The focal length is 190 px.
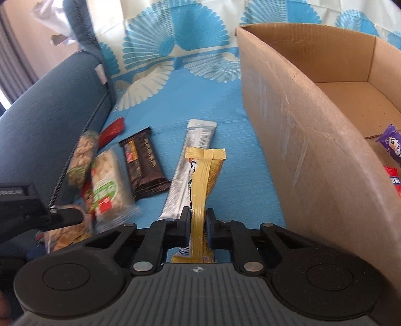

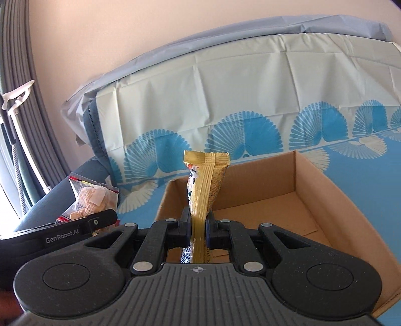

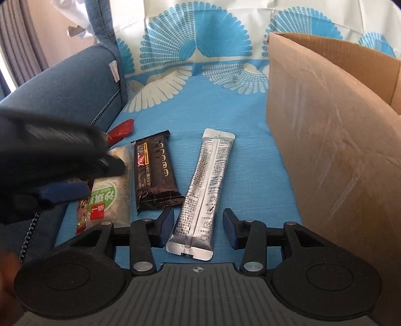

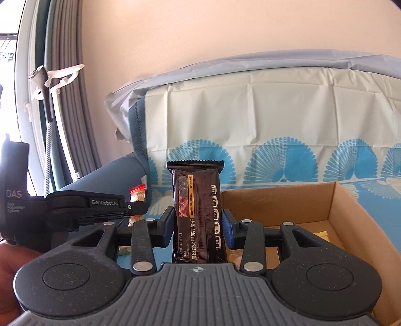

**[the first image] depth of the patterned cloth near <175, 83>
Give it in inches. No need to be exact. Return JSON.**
{"estimate_in": 15}

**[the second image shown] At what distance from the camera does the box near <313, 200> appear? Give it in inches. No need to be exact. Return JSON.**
{"estimate_in": 12}

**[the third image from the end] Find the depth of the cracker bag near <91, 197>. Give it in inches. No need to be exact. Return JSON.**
{"estimate_in": 8}

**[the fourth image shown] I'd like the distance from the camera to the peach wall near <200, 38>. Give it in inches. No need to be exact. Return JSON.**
{"estimate_in": 28}

